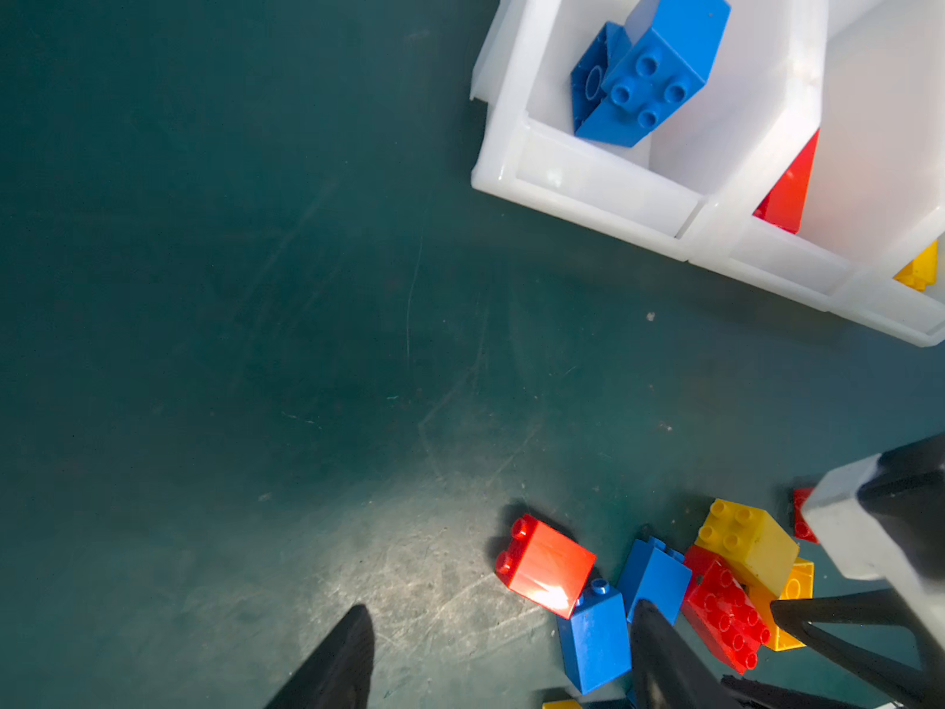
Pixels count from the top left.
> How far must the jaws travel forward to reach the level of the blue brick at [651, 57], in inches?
It's 5.1 inches.
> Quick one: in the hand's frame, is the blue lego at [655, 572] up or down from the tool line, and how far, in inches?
Move the gripper 3.7 inches down.
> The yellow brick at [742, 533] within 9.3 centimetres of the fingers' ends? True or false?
False.
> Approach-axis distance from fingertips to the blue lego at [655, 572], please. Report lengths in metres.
Still 0.084 metres.
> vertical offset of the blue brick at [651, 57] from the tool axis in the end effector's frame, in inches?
Move 4.8 inches up.
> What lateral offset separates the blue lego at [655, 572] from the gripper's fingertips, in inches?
Maybe 3.3 inches right.
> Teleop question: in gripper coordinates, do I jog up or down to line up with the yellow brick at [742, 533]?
It's down in the gripper's frame.
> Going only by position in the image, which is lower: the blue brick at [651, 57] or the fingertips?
The fingertips are lower in the image.
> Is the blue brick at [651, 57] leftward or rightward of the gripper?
Right, no doubt.
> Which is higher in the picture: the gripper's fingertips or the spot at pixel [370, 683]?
In the picture, the gripper's fingertips appear higher than the spot at pixel [370, 683].
